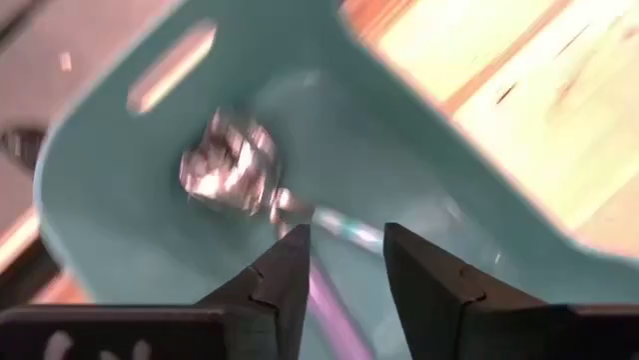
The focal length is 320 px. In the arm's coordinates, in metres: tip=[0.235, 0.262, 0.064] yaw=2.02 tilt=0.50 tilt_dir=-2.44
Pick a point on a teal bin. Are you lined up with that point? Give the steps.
Teal bin: pixel (380, 161)
Spot straight below the gripper: (358, 234)
Gap right in the picture: about 0.013 m
Gap up in the picture: about 0.040 m
Picture right, in the arm's axes = (cos(yaw), sin(yaw)) = (cos(2.02), sin(2.02)) = (-0.434, 0.901)
Picture up, in the arm's axes = (-sin(yaw), cos(yaw)) = (-0.901, -0.434)
Move = gap right * picture right + gap up * picture up = 0.013 * (-0.434, 0.901) + 0.040 * (-0.901, -0.434) = (-0.042, -0.006) m
Target = tip + move = (0.235, 0.262) + (-0.042, -0.006) = (0.193, 0.256) m
Length of the move = sqrt((-0.042)^2 + (-0.006)^2) = 0.042 m
Lined up (within 0.02 m)? 0.042 >= 0.02, so no
